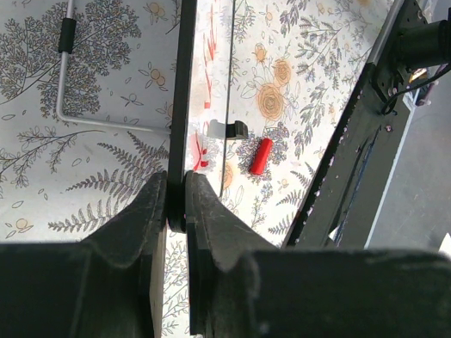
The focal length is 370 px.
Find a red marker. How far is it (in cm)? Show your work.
Position in the image: (266, 144)
Edge pixels: (255, 173), (269, 139)
Size in the image = sqrt((269 - 255)^2 + (173 - 139)^2) = 37 px
True size: about 4.1 cm
Distance from the camera = focal length * true size / size in the image = 370 * 4.1 / 37 = 41.0 cm
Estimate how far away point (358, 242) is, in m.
0.486
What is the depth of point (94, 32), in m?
0.302
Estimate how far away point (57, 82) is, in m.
0.283
